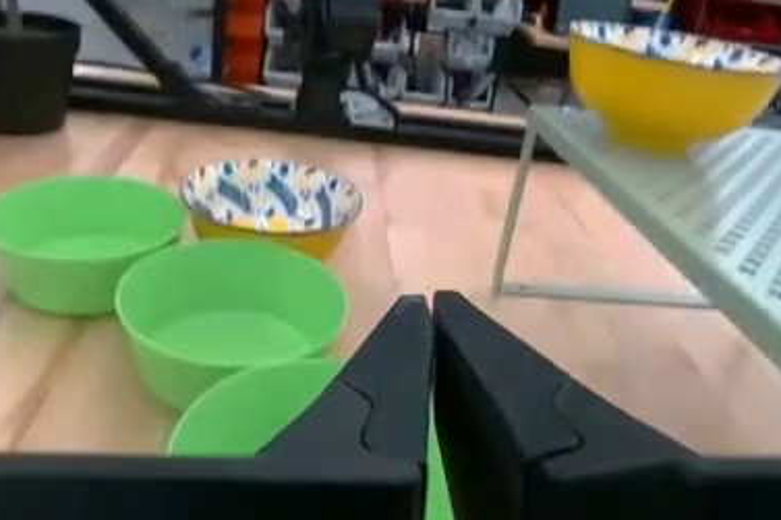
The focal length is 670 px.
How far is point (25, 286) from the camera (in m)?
0.378
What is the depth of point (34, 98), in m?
0.624
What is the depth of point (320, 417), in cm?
6.6
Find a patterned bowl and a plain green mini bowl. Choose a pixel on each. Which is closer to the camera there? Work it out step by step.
Patterned bowl: pixel (678, 88), depth ≈ 33.3 cm
Plain green mini bowl: pixel (71, 228), depth ≈ 45.9 cm
Comparison: 33.3 < 45.9
Closer: patterned bowl
